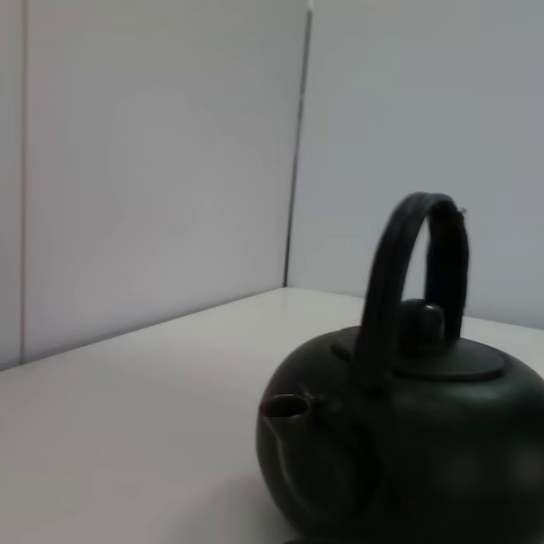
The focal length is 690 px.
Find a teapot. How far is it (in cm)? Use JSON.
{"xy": [402, 430], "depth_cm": 26.0}
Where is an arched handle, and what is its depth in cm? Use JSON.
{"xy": [448, 257], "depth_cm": 32.4}
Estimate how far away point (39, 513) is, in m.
0.329
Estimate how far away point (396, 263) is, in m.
0.275
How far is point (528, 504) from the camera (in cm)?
26.0
